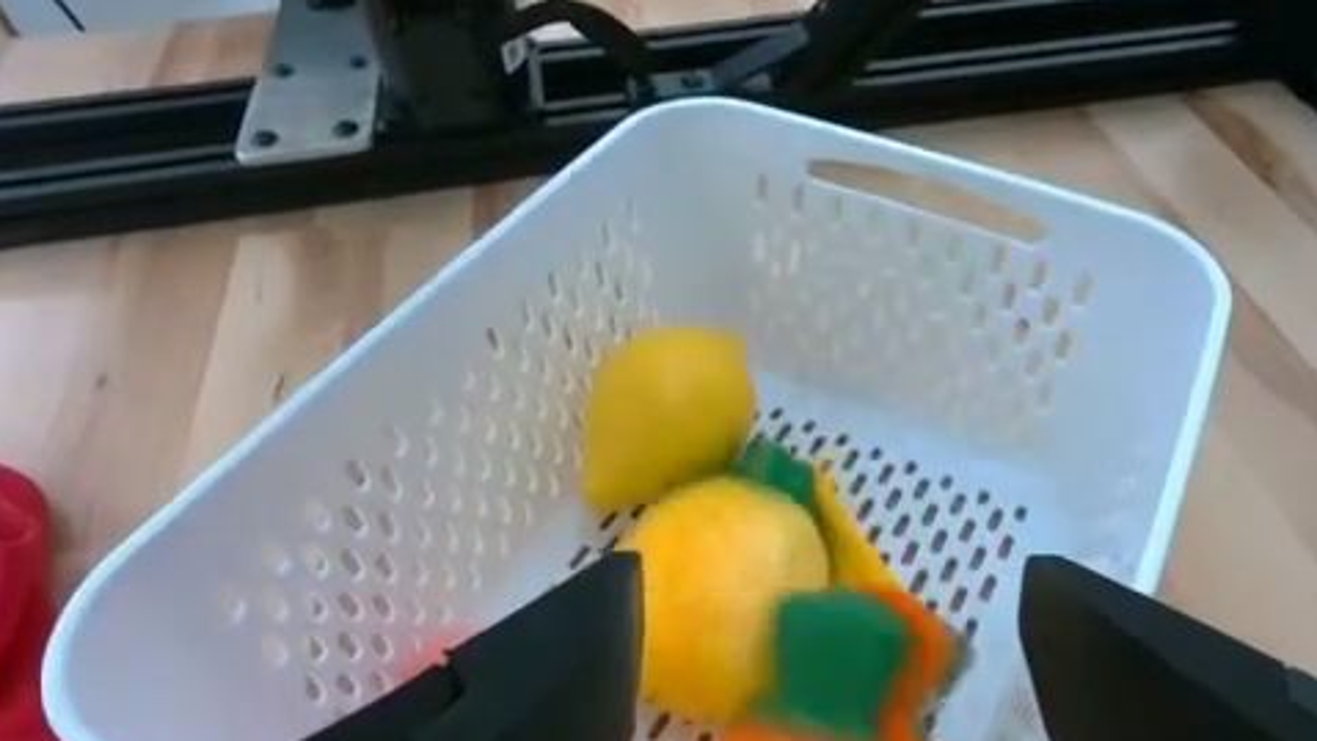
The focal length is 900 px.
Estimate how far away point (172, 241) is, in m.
0.337
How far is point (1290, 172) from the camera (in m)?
0.359
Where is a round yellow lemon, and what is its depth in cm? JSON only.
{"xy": [668, 414], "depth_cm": 22.8}
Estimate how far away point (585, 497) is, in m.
0.240
